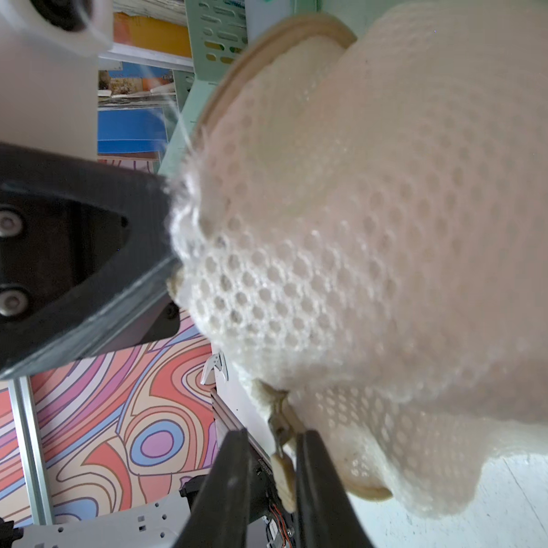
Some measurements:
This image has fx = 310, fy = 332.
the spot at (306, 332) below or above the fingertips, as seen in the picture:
above
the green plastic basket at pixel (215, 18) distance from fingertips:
37.6cm
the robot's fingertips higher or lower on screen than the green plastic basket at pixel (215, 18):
lower
